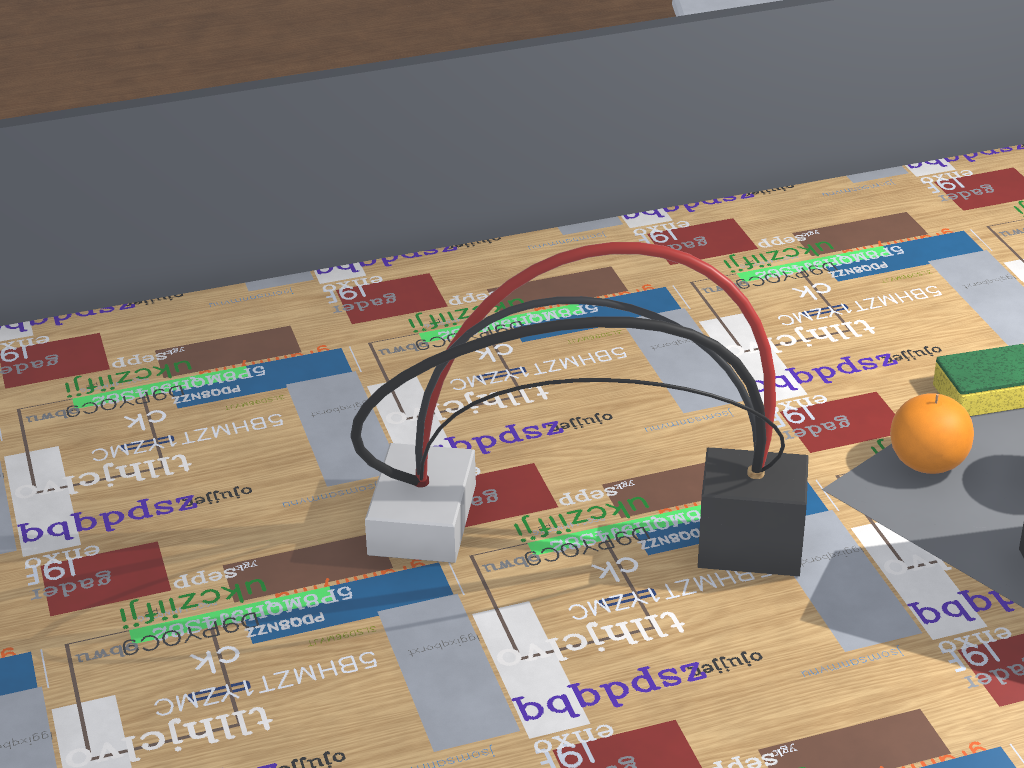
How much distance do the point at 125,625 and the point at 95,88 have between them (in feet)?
8.046

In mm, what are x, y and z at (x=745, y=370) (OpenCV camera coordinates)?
(206, -12, 1731)

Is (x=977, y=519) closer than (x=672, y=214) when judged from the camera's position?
Yes

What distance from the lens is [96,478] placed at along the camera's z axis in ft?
6.469

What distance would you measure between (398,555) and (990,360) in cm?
66.6

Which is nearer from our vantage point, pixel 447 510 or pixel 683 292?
pixel 447 510

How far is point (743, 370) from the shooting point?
1729mm

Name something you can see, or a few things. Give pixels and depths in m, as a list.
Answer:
- sponge [983,379]: 2.030 m

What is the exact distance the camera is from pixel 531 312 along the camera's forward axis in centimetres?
221.1

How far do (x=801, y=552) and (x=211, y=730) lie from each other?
560 millimetres

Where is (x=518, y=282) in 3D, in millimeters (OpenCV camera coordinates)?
(6, -90, 1747)

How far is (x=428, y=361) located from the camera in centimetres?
169.5

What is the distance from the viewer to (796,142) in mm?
2405

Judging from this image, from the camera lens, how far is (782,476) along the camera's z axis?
5.961 feet

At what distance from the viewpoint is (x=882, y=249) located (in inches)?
91.03

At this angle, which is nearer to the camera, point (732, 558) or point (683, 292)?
point (732, 558)

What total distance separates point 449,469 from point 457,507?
0.193 feet

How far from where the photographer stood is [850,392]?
2077mm
